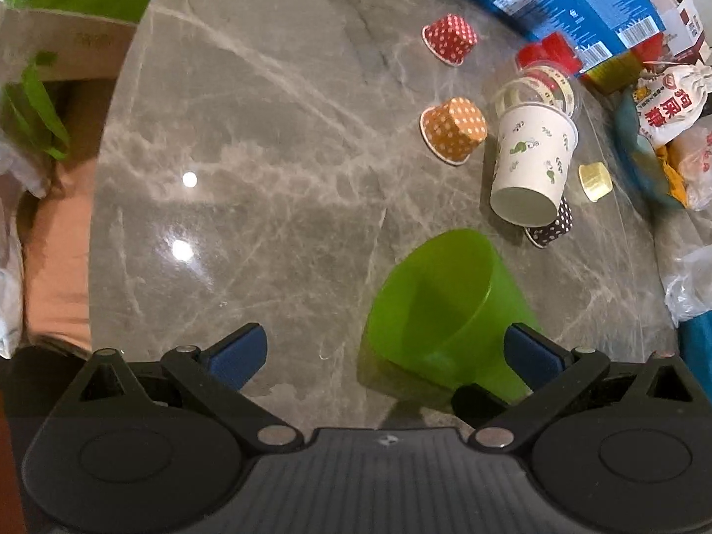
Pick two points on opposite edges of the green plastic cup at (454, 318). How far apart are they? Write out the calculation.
Physical span ≈ 7.5 cm
Edges: (440, 385), (474, 231)
Span in the image = √((474 − 440)² + (385 − 231)²) = 158 px
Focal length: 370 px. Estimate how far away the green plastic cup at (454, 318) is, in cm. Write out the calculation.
Depth = focal length × physical span ÷ span in the image = 370 × 7.5 ÷ 158 = 17.6 cm
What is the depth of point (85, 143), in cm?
36.8
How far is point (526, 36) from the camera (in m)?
0.452
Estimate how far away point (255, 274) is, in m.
0.165
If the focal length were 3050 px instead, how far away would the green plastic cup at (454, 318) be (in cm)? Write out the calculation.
Depth = focal length × physical span ÷ span in the image = 3050 × 7.5 ÷ 158 = 144.8 cm
